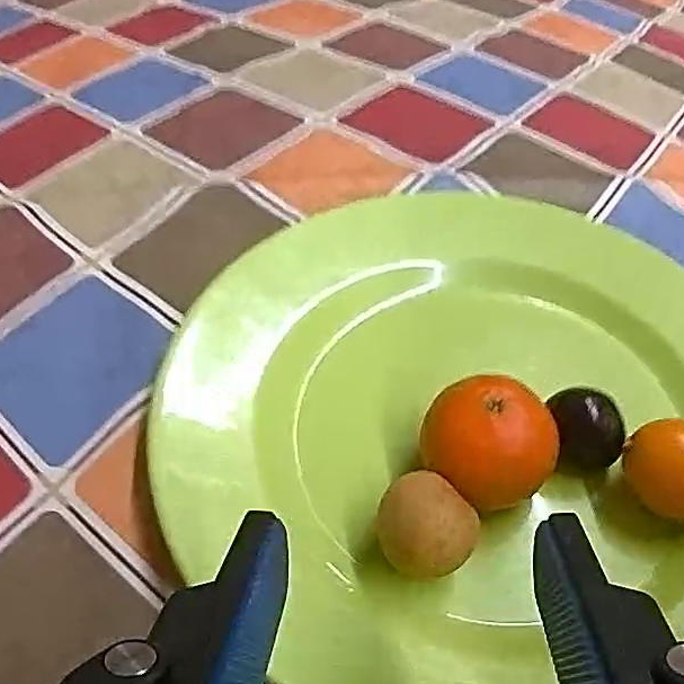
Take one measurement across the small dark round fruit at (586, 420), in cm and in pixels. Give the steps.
Real size ≈ 2.7 cm
Edges: (578, 387), (600, 470)
Size in pixels = √((600 − 578)² + (470 − 387)²) = 86 px
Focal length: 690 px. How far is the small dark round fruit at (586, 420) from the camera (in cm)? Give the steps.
Depth = focal length × real size ÷ size in pixels = 690 × 2.7 ÷ 86 = 21.7 cm
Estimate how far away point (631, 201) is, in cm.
33.8
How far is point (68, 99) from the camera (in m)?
0.360
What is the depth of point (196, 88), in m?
0.375
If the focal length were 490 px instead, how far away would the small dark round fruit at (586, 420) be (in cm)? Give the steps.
Depth = focal length × real size ÷ size in pixels = 490 × 2.7 ÷ 86 = 15.4 cm
